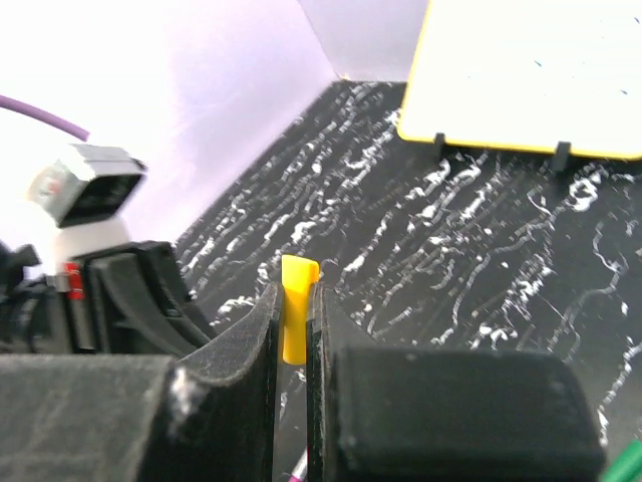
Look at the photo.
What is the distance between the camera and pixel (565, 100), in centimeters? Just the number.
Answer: 41.3
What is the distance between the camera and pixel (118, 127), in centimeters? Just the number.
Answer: 64.6
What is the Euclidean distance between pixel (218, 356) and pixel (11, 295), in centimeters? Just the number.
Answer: 23.4
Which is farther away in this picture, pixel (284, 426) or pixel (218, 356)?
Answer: pixel (284, 426)
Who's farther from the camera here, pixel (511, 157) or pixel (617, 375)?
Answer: pixel (511, 157)
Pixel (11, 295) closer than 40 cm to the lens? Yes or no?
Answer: yes
